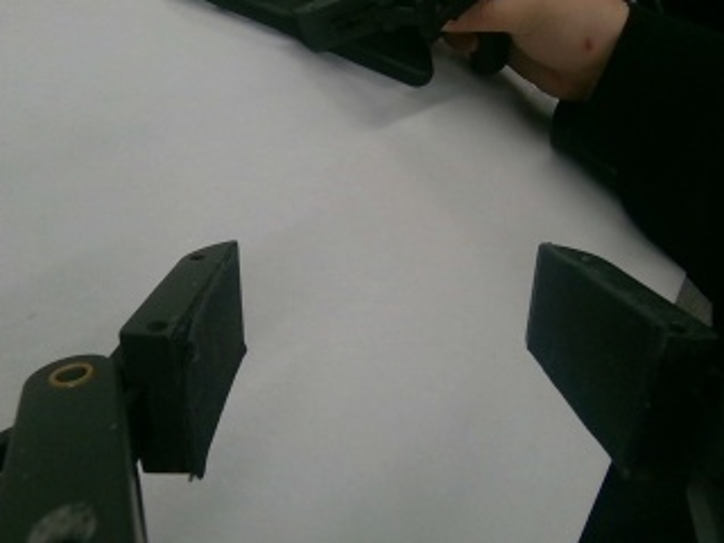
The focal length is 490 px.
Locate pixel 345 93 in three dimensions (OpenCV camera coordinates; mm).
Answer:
(-9, -95, 263)

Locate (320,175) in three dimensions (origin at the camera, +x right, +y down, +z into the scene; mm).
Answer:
(-20, -44, 226)

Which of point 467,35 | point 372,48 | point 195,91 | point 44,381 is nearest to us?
point 44,381

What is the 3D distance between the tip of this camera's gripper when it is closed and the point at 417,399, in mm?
96

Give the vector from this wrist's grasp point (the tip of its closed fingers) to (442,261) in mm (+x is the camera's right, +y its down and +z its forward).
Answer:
(34, -7, 124)

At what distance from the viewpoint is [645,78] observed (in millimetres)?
293

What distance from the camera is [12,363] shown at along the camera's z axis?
0.135m

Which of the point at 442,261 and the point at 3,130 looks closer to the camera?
the point at 3,130

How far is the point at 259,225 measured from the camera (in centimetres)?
19.8

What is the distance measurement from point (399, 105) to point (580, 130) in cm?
12.7

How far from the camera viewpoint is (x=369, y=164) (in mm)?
245

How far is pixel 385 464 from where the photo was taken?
174mm

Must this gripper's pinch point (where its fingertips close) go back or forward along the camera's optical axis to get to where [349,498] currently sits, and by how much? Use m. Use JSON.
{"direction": "forward", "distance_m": 0.050}

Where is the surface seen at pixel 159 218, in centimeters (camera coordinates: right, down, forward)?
(-7.5, -2.0, 17.8)

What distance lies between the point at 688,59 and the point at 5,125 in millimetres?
340

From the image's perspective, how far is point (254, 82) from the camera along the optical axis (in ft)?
0.773

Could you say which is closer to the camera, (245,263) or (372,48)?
(245,263)

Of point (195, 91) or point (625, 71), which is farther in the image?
point (625, 71)

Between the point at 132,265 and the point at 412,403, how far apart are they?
11.5 centimetres

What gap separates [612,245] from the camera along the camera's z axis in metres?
0.311

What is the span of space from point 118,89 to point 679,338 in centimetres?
21.0

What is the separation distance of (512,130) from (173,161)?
0.220 metres

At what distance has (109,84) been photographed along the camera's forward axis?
19.6 centimetres

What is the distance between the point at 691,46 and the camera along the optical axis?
0.286 m

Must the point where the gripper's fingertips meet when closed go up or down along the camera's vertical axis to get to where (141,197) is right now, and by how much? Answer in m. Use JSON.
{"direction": "up", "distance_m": 0.029}

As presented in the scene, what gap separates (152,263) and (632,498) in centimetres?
22.4

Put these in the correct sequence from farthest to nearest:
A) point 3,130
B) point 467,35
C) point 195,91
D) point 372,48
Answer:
point 467,35 → point 372,48 → point 195,91 → point 3,130
